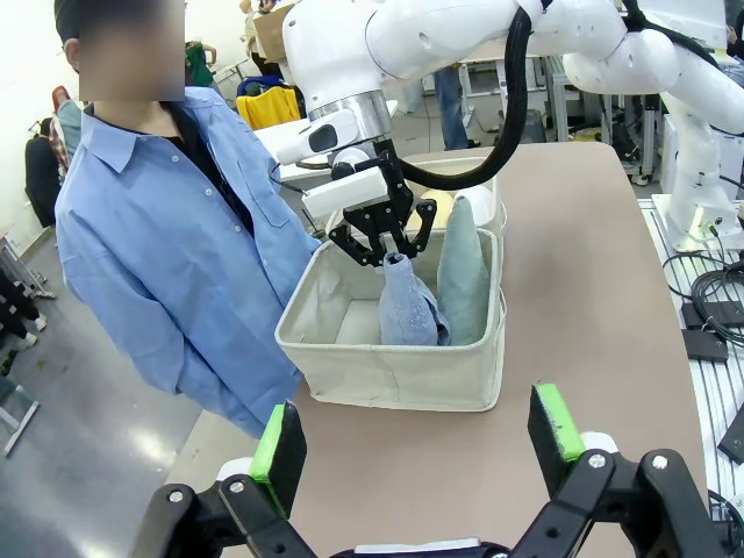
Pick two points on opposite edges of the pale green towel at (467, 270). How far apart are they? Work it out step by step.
Actual size ≈ 6.9 cm
Edge pixels: (438, 270), (489, 270)
Size in pixels = 489 - 438 = 51 px
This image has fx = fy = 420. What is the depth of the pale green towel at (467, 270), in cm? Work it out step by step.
Distance = focal length · actual size / size in pixels = 420 · 6.9 / 51 = 56.8 cm
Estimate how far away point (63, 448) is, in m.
1.87
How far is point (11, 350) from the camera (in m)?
2.74
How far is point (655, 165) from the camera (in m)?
2.27
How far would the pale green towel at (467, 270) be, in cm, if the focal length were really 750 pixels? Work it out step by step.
Distance = focal length · actual size / size in pixels = 750 · 6.9 / 51 = 101.5 cm
